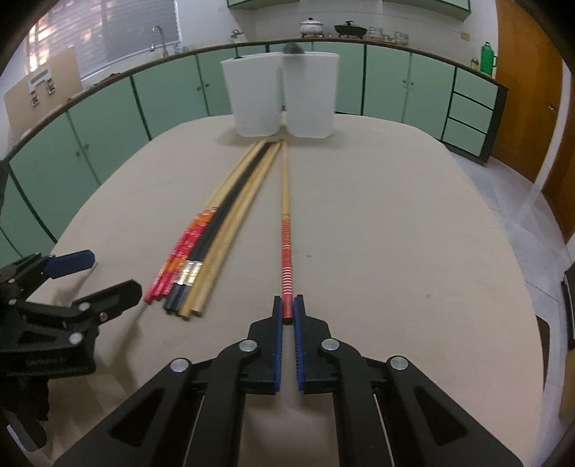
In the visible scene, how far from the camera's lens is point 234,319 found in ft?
0.403

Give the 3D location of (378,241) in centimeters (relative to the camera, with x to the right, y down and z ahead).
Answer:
(6.8, 0.5, 15.7)

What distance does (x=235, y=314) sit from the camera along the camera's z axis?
12.5 centimetres

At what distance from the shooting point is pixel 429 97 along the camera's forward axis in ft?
4.082

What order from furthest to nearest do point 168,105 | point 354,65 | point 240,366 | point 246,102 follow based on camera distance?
point 354,65
point 168,105
point 246,102
point 240,366

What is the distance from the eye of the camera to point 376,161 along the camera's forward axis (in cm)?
24.1

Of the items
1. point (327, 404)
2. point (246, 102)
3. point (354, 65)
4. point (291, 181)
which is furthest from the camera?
point (354, 65)

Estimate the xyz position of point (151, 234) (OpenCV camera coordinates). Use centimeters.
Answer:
(-12.5, 0.0, 17.8)

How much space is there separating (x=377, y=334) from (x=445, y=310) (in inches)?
2.11

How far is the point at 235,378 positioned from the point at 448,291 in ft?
0.475

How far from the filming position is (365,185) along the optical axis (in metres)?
0.206

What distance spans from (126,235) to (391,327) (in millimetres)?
240

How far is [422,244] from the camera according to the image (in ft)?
0.498

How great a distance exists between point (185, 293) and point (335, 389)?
0.111 meters

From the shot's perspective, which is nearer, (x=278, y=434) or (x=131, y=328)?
(x=278, y=434)

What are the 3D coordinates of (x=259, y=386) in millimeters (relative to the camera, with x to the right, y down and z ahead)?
(-9, 49, 59)

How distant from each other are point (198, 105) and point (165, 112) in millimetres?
264

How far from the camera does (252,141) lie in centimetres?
29.2

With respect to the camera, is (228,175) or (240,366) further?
(228,175)

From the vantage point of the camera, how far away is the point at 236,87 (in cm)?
24.2

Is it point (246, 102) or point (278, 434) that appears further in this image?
point (246, 102)

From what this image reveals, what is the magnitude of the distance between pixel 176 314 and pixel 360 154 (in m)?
0.256

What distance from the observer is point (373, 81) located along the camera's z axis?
142.3cm
